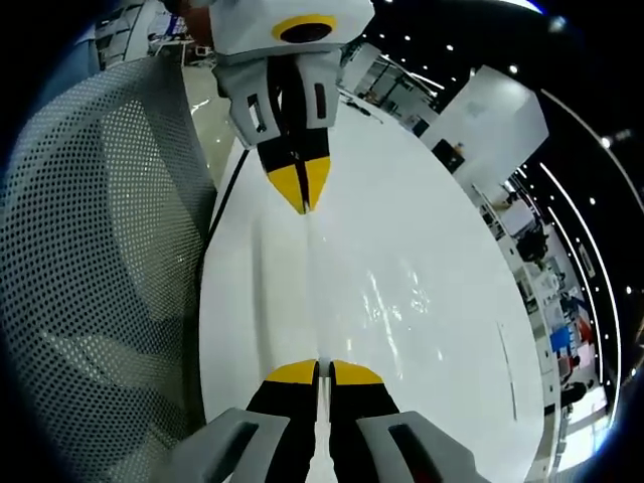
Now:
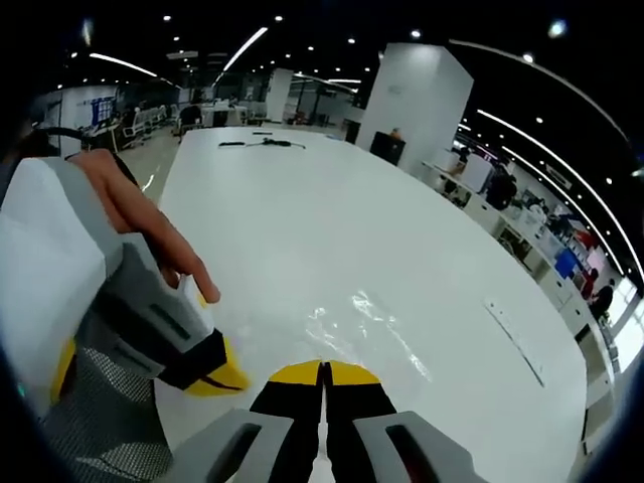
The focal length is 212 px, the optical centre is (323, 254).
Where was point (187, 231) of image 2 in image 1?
hidden
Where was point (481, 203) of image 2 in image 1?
[510, 246]
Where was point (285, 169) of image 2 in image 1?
[365, 134]
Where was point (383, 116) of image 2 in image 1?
[454, 127]
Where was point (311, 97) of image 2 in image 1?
[389, 82]
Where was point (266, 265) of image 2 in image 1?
[350, 201]
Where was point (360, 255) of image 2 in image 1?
[422, 231]
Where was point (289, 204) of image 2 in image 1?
[370, 163]
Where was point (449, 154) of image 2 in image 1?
[500, 189]
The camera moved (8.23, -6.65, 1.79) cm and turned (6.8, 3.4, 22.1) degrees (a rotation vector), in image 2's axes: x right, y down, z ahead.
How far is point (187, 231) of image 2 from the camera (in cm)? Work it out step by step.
Match in image 1: hidden, so can't triangulate
Depth by eye ≈ 31.6 cm
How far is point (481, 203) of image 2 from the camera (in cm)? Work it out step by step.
Match in image 1: (510, 246)
Lens distortion: too large to triangulate
Depth by eye ≈ 167.1 cm
